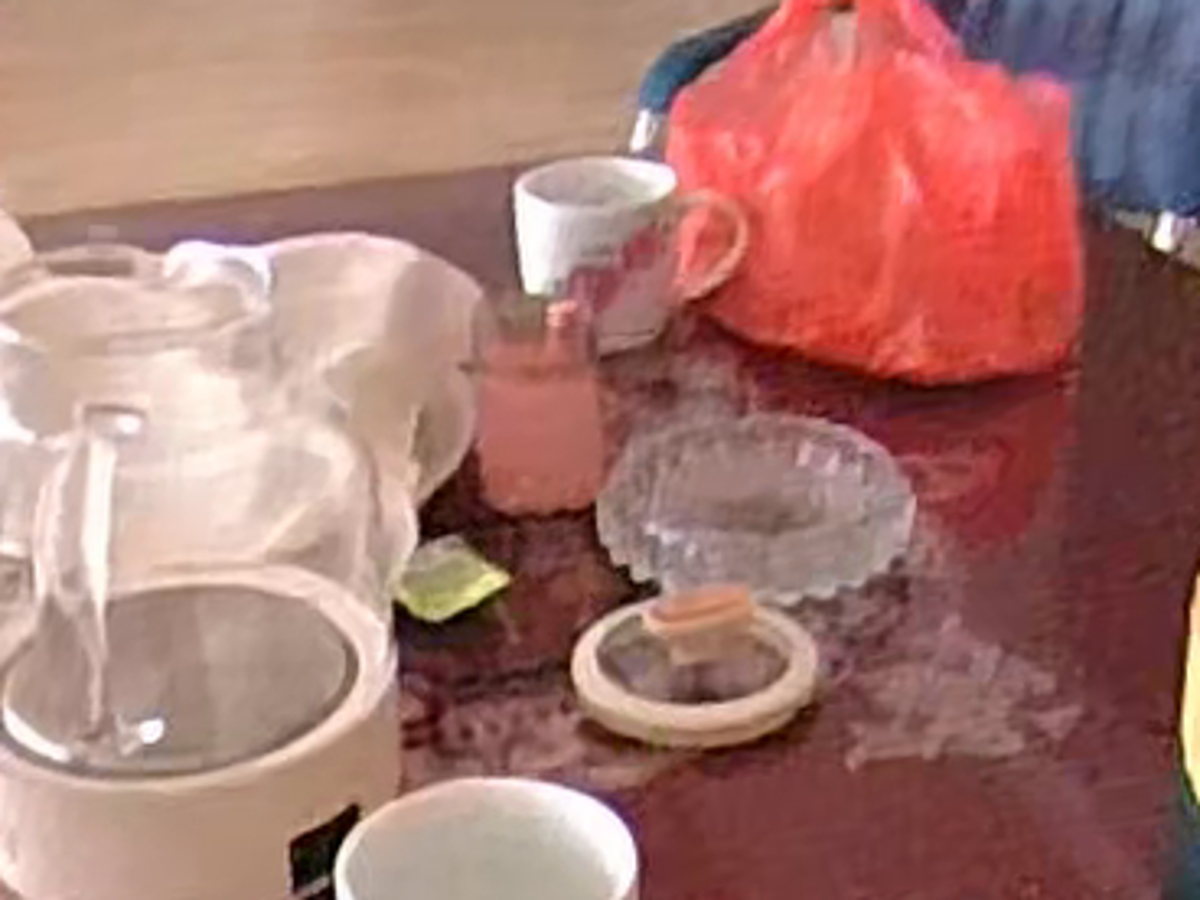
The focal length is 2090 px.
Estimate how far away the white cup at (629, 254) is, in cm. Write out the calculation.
Edges: (515, 251), (748, 251)
Real size ≈ 12.0 cm
Apparent size = 748 − 515 = 233 px
Distance from the camera = focal length × real size / apparent size = 2090 × 12.0 / 233 = 107.6 cm
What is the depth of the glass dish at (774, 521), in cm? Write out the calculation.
Edges: (602, 490), (915, 527)
Real size ≈ 13.5 cm
Apparent size = √((915 − 602)² + (527 − 490)²) = 315 px
Distance from the camera = focal length × real size / apparent size = 2090 × 13.5 / 315 = 89.6 cm
